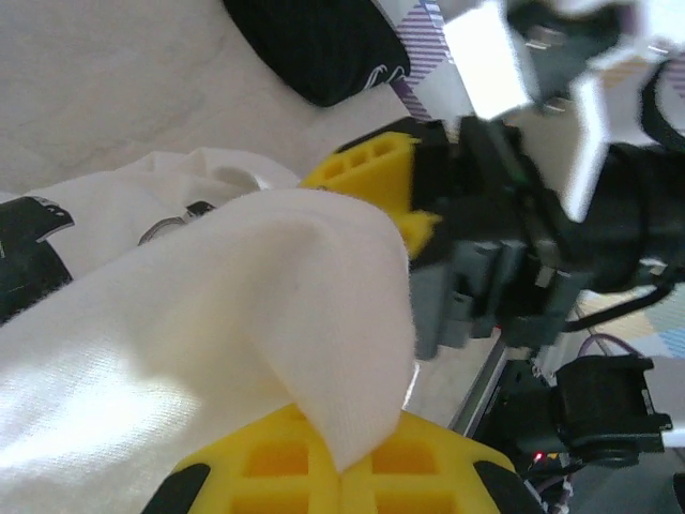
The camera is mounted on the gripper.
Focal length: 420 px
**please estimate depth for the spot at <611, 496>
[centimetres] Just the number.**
51.4

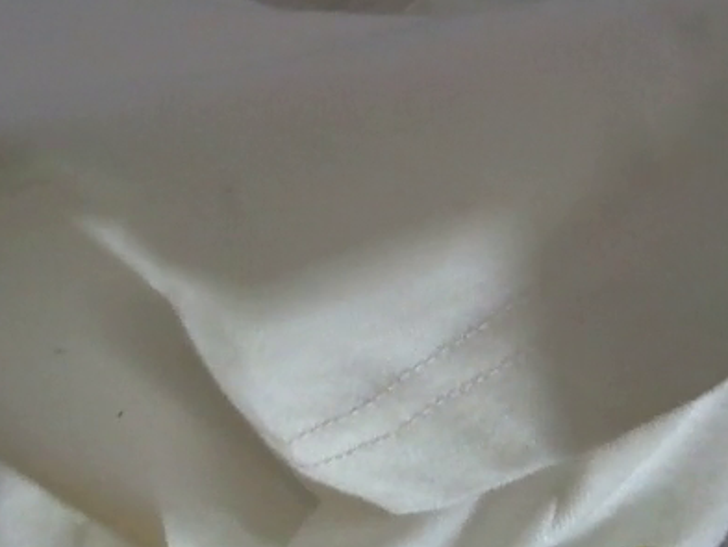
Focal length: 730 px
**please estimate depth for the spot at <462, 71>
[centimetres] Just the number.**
7.7

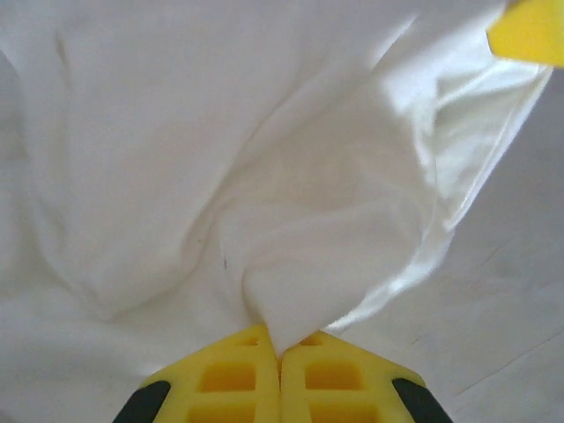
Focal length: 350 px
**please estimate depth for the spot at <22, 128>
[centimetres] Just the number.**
22.3

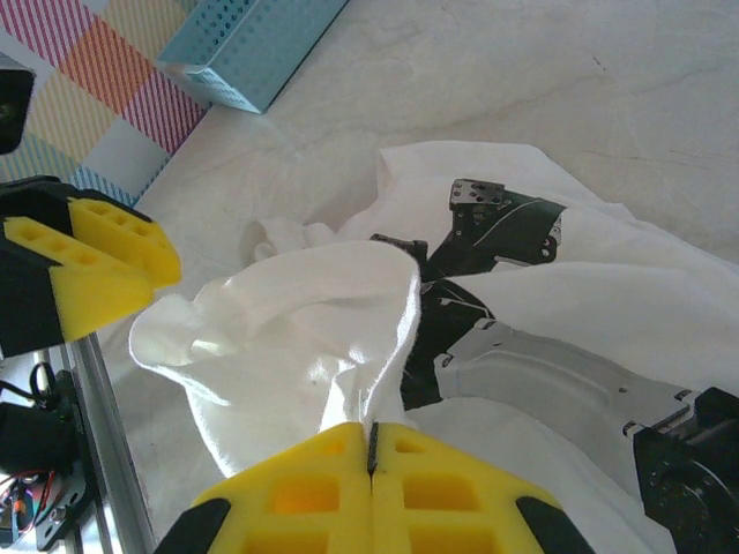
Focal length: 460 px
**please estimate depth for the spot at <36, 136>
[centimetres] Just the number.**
59.2

